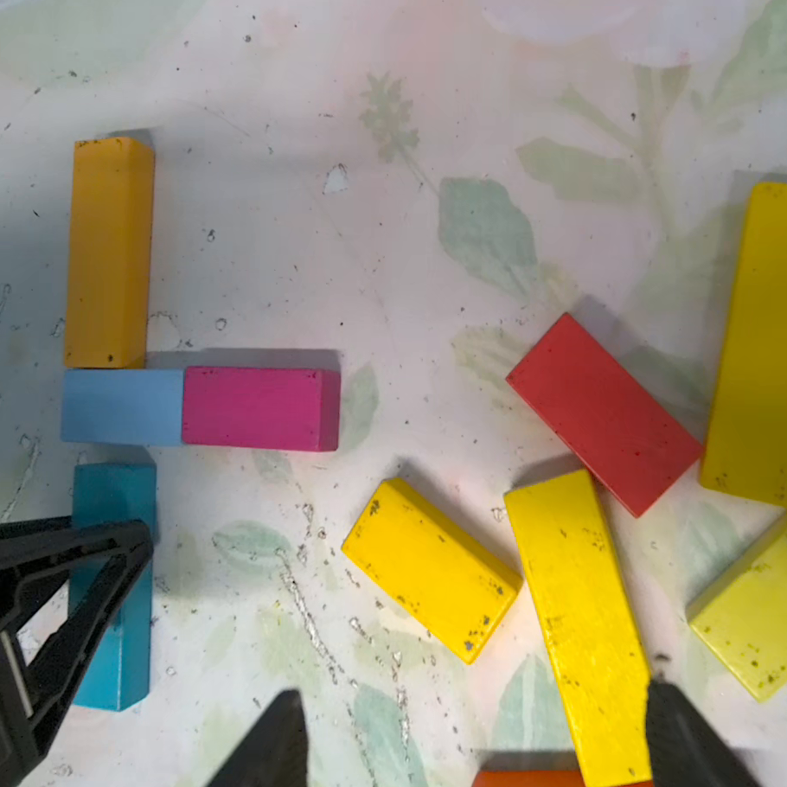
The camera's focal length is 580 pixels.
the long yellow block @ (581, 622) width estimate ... 3.0cm
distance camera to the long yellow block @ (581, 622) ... 18.7cm
